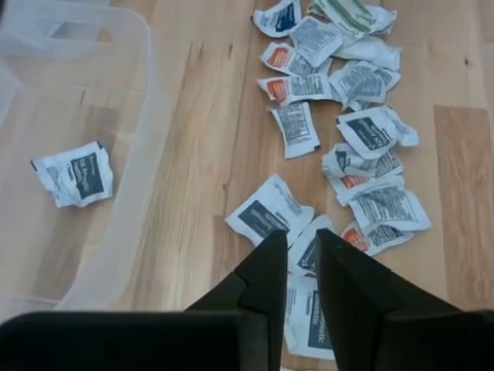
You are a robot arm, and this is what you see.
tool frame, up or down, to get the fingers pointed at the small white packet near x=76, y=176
Down

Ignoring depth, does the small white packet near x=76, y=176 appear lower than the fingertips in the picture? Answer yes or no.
No

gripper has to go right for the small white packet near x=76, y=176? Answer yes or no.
No

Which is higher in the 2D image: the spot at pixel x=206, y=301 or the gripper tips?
The gripper tips

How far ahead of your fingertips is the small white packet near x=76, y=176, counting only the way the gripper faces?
Around 0.145 metres

